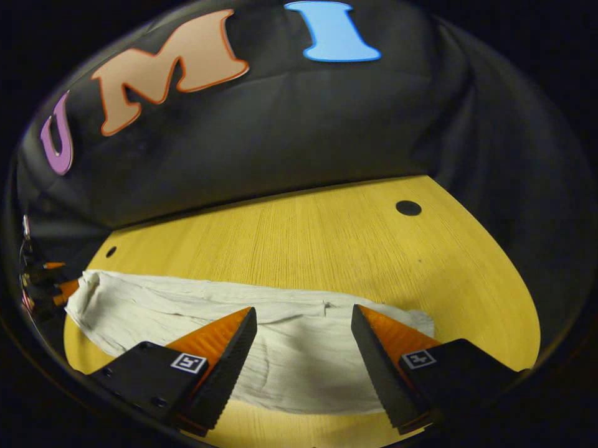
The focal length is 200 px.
Q: How much distance lies between the black booth wall at (288, 124) and the trousers at (182, 305), point to point? Report lengths in m.
A: 0.437 metres
Q: How much distance lies between the table at (338, 249) and the point at (436, 297), point to point? Report lengths in m.
A: 0.182 metres
Q: How much distance lies between the point at (207, 168) and the point at (384, 336), point to point? Report lengths in m.
A: 0.471 metres
Q: How much distance lies between the point at (398, 369) and the point at (348, 312), point to point? Report lengths in m.
A: 0.178 metres
Q: How much distance lies between the point at (367, 185) and the point at (210, 335), point to point? Report lengths in m.
A: 0.497 metres
